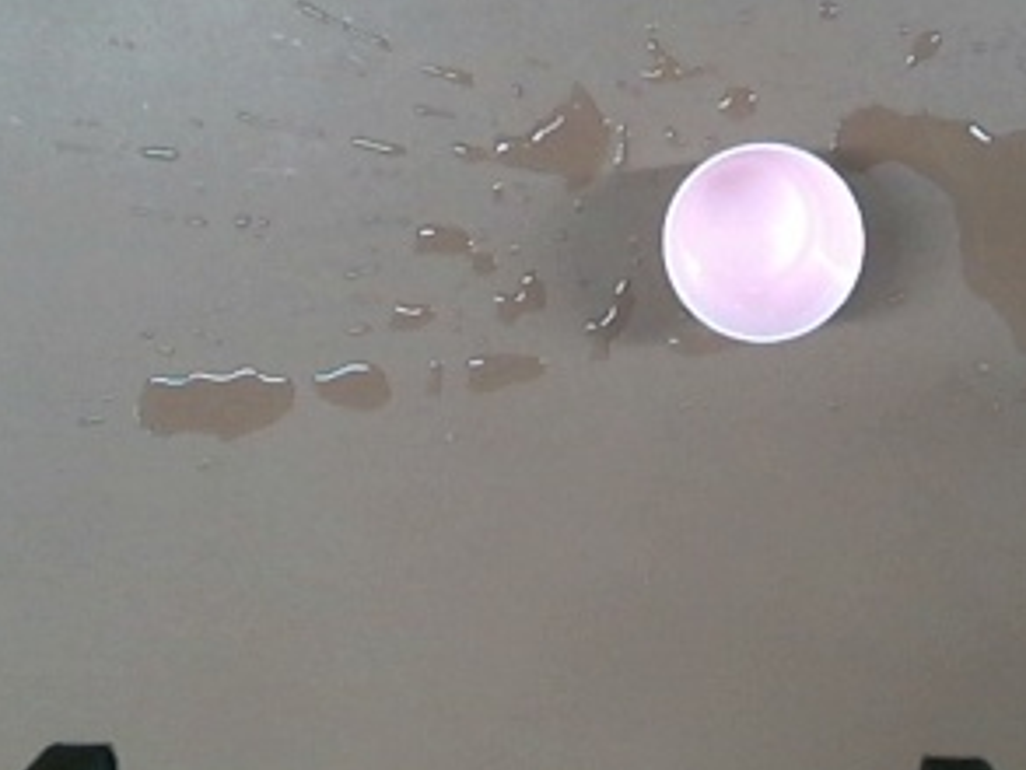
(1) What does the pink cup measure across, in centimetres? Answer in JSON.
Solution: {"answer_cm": 8.4}
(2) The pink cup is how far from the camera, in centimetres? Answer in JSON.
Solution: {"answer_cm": 57.4}
